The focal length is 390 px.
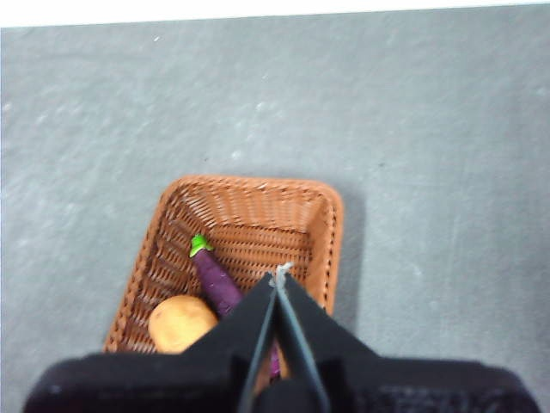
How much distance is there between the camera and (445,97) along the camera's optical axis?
0.49 m

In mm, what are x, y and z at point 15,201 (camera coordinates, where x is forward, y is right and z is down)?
(520, -357, -5)

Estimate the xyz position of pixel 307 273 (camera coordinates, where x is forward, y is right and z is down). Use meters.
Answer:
(0.401, 0.026, 0.070)

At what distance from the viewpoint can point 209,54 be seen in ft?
1.98

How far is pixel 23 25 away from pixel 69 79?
218 millimetres

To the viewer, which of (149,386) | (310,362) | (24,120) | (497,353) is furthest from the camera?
(24,120)

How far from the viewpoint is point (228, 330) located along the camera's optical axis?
8.8 cm

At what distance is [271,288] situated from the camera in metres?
0.11

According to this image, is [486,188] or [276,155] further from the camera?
[276,155]

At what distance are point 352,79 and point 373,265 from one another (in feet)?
0.88

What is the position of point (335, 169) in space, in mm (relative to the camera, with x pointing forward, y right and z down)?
(468, 65, -43)

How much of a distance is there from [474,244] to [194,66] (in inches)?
18.12

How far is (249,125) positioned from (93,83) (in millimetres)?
281

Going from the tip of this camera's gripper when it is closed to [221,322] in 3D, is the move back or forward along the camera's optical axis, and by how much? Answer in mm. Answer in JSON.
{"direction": "back", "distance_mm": 42}

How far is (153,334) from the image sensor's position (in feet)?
1.13

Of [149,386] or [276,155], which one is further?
[276,155]

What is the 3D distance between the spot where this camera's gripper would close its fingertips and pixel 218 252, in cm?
30.8

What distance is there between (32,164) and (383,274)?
49.7 cm

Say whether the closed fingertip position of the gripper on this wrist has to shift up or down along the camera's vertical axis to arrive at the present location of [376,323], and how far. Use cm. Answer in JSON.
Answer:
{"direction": "down", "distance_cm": 8.9}

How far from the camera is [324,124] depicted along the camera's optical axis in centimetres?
50.4

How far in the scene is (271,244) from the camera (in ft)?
1.40

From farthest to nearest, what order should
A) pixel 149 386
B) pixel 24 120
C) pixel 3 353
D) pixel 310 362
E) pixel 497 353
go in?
1. pixel 24 120
2. pixel 3 353
3. pixel 497 353
4. pixel 310 362
5. pixel 149 386

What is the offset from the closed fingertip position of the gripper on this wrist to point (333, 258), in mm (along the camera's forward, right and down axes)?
(213, 46, 22)

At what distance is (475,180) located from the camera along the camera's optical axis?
1.415ft

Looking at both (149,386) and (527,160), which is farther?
(527,160)

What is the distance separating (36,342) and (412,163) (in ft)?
1.53

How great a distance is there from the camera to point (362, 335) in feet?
1.23
